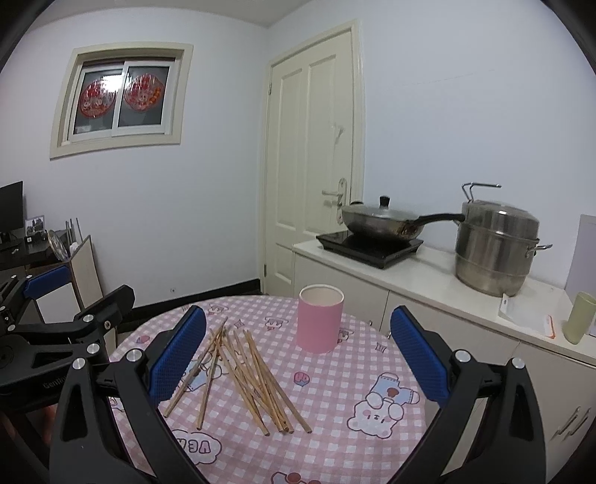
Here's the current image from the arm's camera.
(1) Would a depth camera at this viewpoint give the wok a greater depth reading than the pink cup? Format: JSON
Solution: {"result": "yes"}
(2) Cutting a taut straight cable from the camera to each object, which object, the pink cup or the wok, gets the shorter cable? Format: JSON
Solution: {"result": "the pink cup"}
